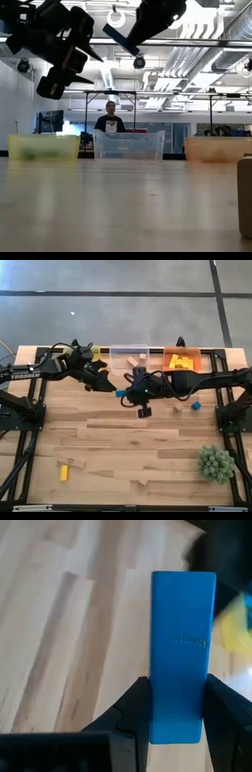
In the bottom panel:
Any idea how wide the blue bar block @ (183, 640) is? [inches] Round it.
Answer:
About 1 inch
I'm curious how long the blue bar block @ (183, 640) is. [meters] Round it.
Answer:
About 0.07 meters
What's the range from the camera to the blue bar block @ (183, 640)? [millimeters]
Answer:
About 89 millimeters
